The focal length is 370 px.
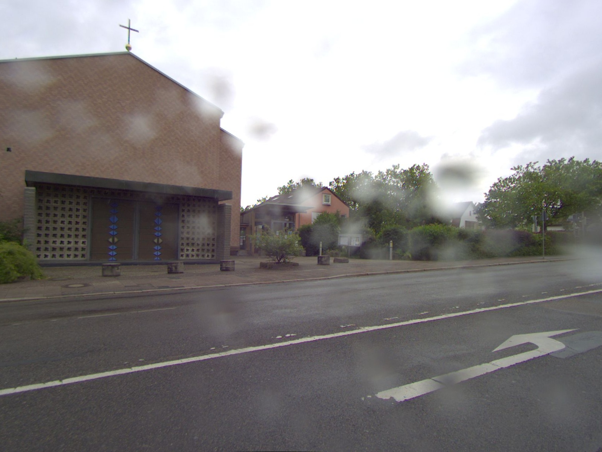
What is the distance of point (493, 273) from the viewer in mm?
13541

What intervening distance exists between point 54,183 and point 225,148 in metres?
13.7

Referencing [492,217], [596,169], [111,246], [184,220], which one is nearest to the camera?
[111,246]

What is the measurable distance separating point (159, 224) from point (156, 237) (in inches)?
25.9

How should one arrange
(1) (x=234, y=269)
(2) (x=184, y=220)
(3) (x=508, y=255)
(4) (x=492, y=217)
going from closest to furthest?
(1) (x=234, y=269) → (2) (x=184, y=220) → (3) (x=508, y=255) → (4) (x=492, y=217)

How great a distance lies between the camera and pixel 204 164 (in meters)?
24.8

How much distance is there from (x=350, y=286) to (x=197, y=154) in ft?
57.6

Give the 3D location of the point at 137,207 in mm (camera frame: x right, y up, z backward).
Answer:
(-8559, 930, -18893)

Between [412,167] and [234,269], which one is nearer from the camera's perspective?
[234,269]

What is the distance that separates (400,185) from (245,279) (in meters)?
60.4

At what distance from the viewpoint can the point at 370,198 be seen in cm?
5118

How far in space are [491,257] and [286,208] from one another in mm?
14452

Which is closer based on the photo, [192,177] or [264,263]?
[264,263]

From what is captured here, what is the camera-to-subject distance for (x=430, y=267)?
1714 cm

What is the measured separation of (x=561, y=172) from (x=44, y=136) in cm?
5731

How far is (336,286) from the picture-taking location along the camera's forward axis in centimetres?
1022

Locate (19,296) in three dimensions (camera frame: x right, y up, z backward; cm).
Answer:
(-684, -164, -860)

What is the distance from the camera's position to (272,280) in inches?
485

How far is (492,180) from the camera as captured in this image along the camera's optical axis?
190ft

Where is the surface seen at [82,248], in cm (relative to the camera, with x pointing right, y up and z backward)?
(-1052, -105, -1727)

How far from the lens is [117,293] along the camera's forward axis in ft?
30.5

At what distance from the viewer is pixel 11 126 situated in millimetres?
18504

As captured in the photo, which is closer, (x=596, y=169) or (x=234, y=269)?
(x=234, y=269)
